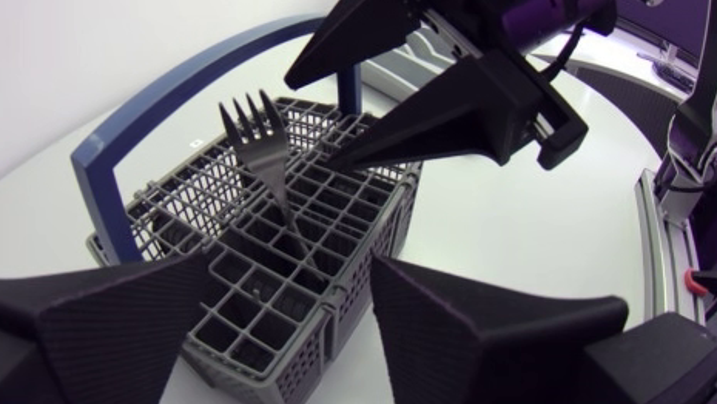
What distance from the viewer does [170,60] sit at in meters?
0.625

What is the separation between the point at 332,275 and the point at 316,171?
77 mm

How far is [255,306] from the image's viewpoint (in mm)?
156

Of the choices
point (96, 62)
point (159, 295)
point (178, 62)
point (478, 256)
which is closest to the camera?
point (159, 295)

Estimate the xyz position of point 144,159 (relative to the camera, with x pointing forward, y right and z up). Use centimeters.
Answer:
(42.1, -29.8, 5.6)

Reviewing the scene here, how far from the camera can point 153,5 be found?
52.5cm

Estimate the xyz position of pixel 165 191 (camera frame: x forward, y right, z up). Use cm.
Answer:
(20.5, -12.6, 0.5)

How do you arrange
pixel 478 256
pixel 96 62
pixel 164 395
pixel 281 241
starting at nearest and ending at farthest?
pixel 281 241, pixel 164 395, pixel 478 256, pixel 96 62

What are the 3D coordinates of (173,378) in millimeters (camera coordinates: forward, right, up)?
(223, -139, -144)

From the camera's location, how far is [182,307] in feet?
0.275

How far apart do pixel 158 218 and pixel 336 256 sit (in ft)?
0.377

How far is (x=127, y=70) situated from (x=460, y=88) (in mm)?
677

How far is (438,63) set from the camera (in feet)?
2.245

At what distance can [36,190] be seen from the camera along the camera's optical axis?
35.2 cm

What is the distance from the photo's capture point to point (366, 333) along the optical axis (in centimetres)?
27.3

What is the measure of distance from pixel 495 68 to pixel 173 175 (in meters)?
0.208

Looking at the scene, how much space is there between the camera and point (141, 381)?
0.059m

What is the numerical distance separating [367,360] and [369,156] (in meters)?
0.180

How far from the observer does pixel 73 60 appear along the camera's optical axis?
42.9 cm

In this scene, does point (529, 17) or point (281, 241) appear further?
point (281, 241)

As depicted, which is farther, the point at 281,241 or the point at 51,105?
the point at 51,105

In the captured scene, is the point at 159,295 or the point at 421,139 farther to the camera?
the point at 421,139

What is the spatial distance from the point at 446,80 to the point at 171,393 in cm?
27.7
